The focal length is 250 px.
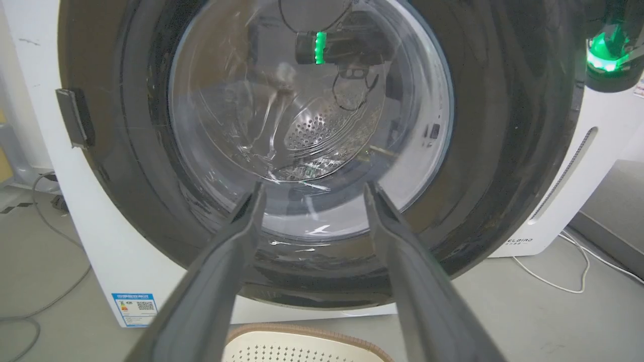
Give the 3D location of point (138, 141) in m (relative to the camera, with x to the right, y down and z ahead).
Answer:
(-0.205, -0.037, 0.275)

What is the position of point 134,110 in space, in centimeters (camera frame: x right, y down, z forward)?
(-20.0, -6.9, 26.1)

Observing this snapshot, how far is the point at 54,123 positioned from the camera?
0.264m

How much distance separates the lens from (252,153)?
1.192 ft

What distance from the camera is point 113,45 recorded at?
0.735 ft

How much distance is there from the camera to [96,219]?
33.4cm

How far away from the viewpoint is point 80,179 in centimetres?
30.2

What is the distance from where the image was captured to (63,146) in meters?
0.277

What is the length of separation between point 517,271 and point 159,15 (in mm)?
1111

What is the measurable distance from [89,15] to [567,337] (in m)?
1.115

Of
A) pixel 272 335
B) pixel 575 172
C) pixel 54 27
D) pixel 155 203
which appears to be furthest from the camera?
pixel 575 172

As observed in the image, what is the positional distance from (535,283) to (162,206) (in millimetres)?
1057

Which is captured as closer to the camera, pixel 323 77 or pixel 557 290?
pixel 323 77

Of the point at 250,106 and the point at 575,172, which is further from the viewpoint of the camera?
the point at 575,172

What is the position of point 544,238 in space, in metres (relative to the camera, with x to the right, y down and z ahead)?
(0.769, 0.219, 0.797)

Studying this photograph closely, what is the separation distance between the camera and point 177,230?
0.321 m

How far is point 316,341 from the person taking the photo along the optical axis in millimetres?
407

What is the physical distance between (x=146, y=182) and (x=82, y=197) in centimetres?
10.9

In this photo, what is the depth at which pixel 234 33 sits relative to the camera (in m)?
0.280

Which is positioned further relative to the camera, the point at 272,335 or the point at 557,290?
the point at 557,290

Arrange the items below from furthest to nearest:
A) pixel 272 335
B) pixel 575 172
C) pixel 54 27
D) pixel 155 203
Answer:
pixel 575 172 → pixel 272 335 → pixel 155 203 → pixel 54 27

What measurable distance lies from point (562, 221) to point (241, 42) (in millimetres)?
1042

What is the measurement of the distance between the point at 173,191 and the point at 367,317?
1.737ft
